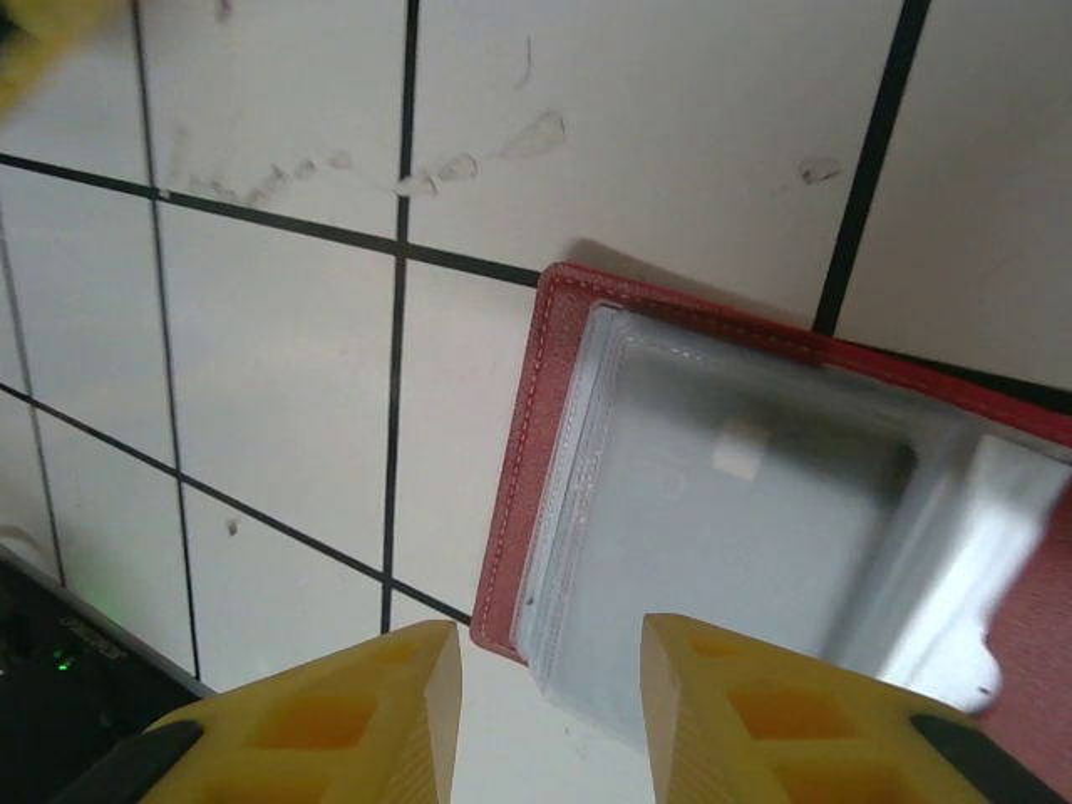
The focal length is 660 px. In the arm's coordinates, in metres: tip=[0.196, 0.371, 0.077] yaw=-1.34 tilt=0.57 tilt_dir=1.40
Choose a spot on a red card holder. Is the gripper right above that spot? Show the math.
Red card holder: pixel (1029, 719)
Where the gripper would land: (677, 516)
Gap right in the image ≈ 0.064 m
Gap up in the image ≈ -0.029 m
Image right, in the arm's axes = (cos(yaw), sin(yaw)) = (cos(-1.34), sin(-1.34)) = (0.229, -0.973)
Image up, in the arm's axes = (-sin(yaw), cos(yaw)) = (0.973, 0.229)
Move = gap right × image right + gap up × image up = 0.064 × (0.229, -0.973) + (-0.029) × (0.973, 0.229) = (-0.014, -0.069) m
Target = tip + move = (0.196, 0.371) + (-0.014, -0.069) = (0.182, 0.302) m
Length of the move = √((-0.014)² + (-0.069)²) = 0.070 m
Lined up (within 0.02 m)? 0.070 ≥ 0.02, so no
